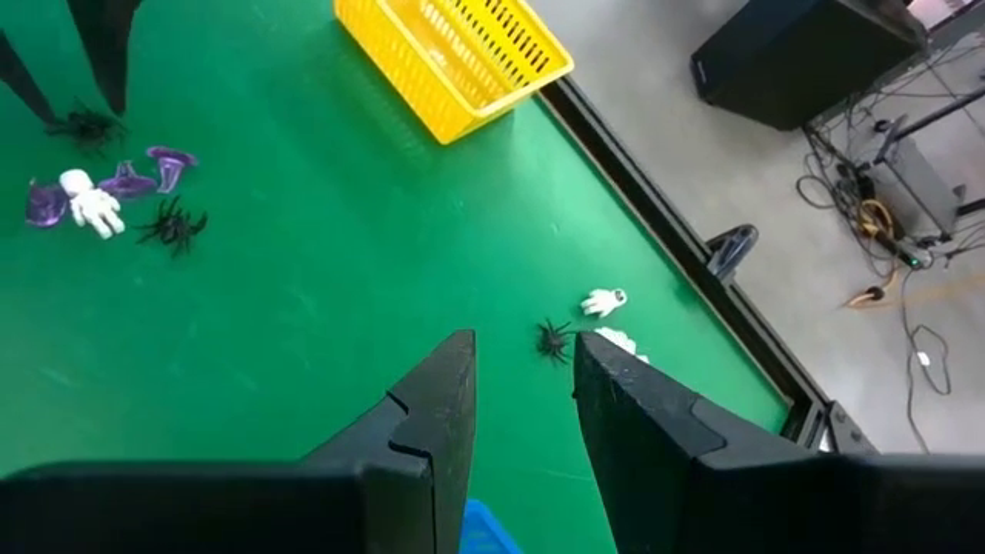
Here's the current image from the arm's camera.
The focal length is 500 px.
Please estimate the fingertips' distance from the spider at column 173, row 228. The fingertips are 0.232 m from the spider at column 173, row 228.
